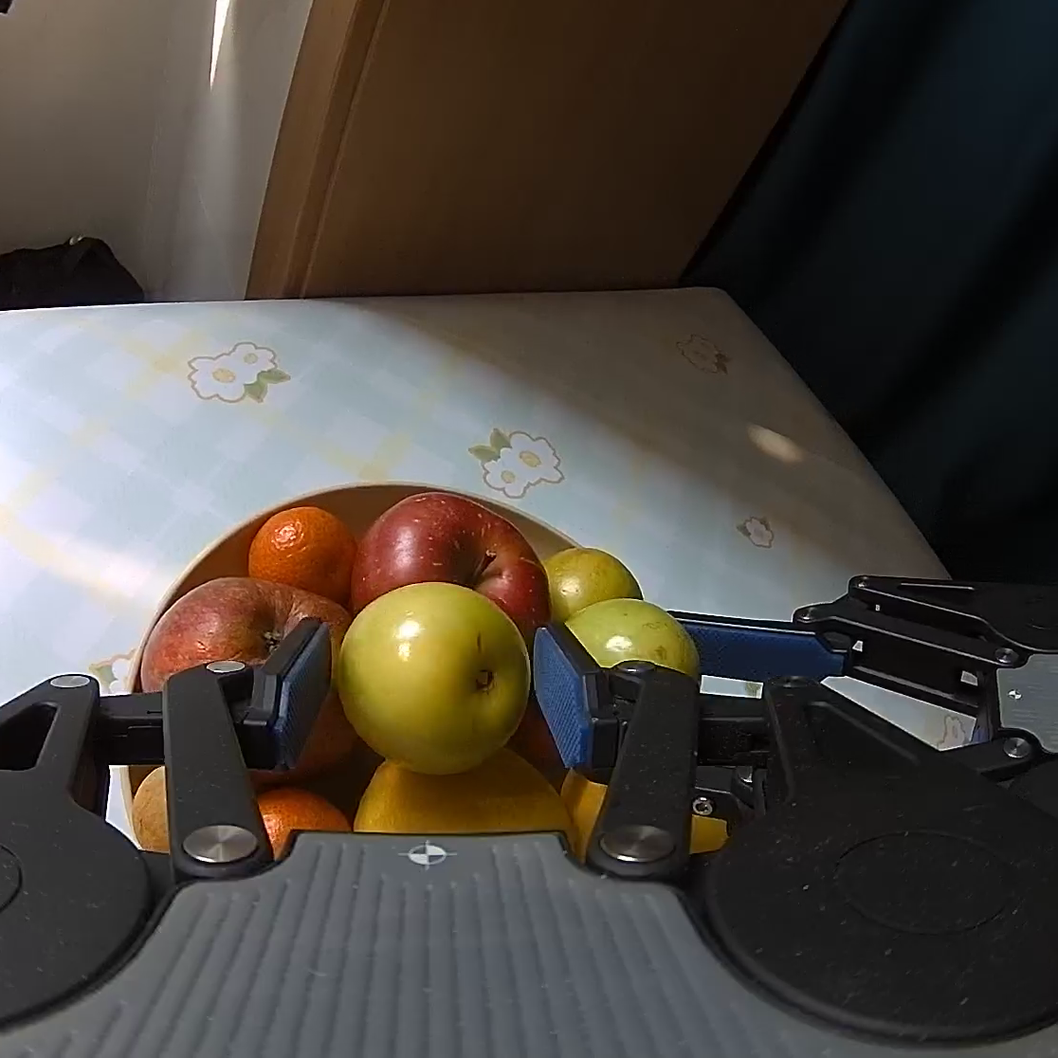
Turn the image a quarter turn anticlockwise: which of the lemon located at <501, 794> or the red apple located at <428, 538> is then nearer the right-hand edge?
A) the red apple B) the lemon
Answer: B)
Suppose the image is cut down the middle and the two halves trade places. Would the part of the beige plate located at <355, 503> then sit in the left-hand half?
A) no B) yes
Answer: A)
